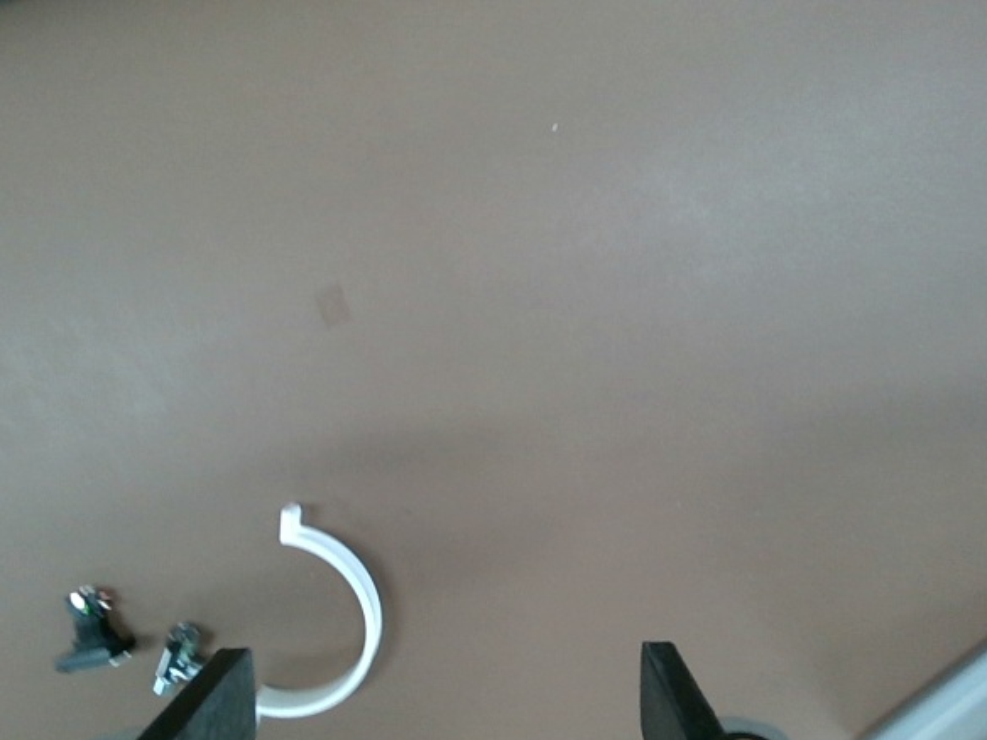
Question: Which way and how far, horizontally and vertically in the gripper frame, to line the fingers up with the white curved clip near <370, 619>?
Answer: 8.9 cm to the left, 13.8 cm down

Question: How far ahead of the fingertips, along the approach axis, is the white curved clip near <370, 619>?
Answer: 35.7 cm

